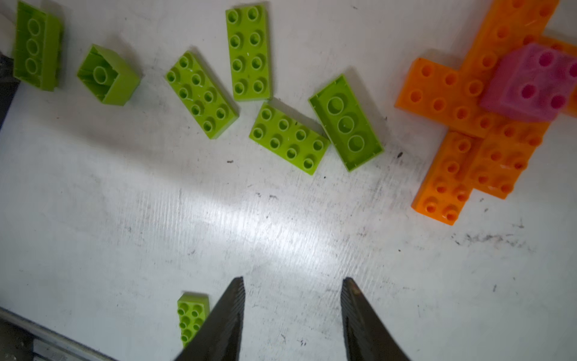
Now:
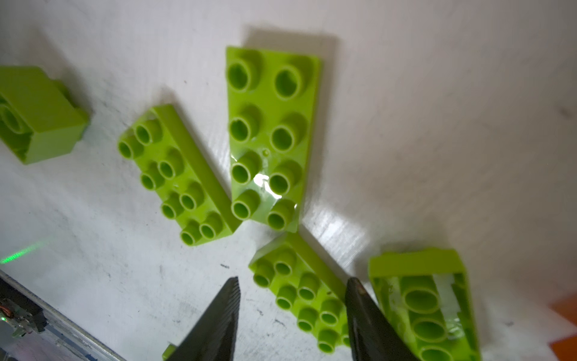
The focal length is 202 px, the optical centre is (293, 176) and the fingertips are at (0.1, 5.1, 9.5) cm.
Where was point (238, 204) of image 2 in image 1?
[236, 88]
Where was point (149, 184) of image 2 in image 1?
[183, 95]
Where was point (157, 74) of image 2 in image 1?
[187, 40]
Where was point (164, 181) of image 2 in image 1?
[192, 91]
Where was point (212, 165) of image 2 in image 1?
[219, 82]
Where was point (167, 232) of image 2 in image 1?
[188, 151]
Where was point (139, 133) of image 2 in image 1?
[181, 63]
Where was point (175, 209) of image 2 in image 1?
[200, 106]
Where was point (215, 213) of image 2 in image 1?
[223, 104]
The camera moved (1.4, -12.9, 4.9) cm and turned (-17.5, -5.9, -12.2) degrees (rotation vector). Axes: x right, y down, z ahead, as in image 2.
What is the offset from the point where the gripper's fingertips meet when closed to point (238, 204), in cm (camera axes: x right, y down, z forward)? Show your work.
Match in image 1: (236, 88)
Lens distortion: small
Corrected for the turn = (236, 88) rotated by (17.5, 5.9, 12.2) degrees = (279, -7)
Parallax in y = -7 − 204 = -211 px
Pixels from centre = -7 − 176 = -183 px
Depth = (focal length × move down − pixels from centre × move ahead) / parallax = (202 × (-12.9) − (-183) × 4.9) / (-211) = (-2605.8 − (-896.7)) / (-211) = -1709.1 / (-211) = 8.1 cm
Right of the camera = (x − centre x) × depth / focal length = (238 − 293) × 8.1 / 202 = -2.2 cm
Down from the camera = (y − centre y) × depth / focal length = (204 − 176) × 8.1 / 202 = 1.1 cm
From the fingertips = (right, down, depth) − fingertips = (-2.2, 1.1, 8.1) − (0.1, 5.1, 9.5) = (-2.3, -4.0, -1.4) cm
If I closed now, would that point be between the fingertips? no
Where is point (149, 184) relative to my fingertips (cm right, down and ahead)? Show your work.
Match in image 1: (183, 95)
Lens distortion: small
Corrected for the turn = (183, 95) rotated by (17.5, 5.9, 12.2) degrees = (218, -7)
Parallax in y = -7 − 184 = -191 px
Pixels from centre = -7 − 176 = -183 px
Depth = (focal length × move down − pixels from centre × move ahead) / parallax = (202 × (-12.9) − (-183) × 4.9) / (-191) = (-2605.8 − (-896.7)) / (-191) = -1709.1 / (-191) = 8.9 cm
Right of the camera = (x − centre x) × depth / focal length = (149 − 293) × 8.9 / 202 = -6.3 cm
Down from the camera = (y − centre y) × depth / focal length = (184 − 176) × 8.9 / 202 = 0.4 cm
From the fingertips = (right, down, depth) − fingertips = (-6.3, 0.4, 8.9) − (0.1, 5.1, 9.5) = (-6.4, -4.7, -0.6) cm
If I closed now, would that point be between the fingertips? no
